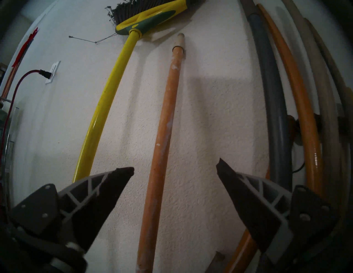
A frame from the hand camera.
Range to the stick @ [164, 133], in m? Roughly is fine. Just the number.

0.22

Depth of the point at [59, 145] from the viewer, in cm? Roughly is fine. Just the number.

39

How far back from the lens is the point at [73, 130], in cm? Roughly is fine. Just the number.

38

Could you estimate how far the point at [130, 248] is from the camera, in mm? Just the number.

262

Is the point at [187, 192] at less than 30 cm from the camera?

yes

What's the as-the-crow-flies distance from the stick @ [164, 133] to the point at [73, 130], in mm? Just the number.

334

